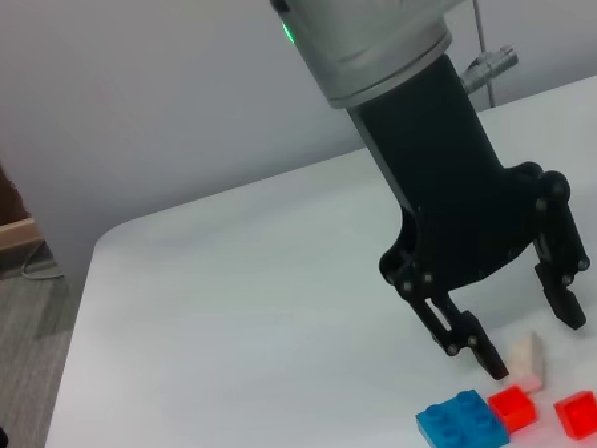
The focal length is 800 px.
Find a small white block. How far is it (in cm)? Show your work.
Position in the image: (527, 360)
Opposite edges: (508, 361), (544, 363)
Span in pixels = √((544 − 508)² + (363 − 361)²) = 36 px
True span ≈ 1.7 cm
Distance from the camera = focal length × true span / span in pixels = 800 × 1.7 / 36 = 37.8 cm
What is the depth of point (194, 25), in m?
0.618
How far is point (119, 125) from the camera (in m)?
0.649
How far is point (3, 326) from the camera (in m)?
2.138
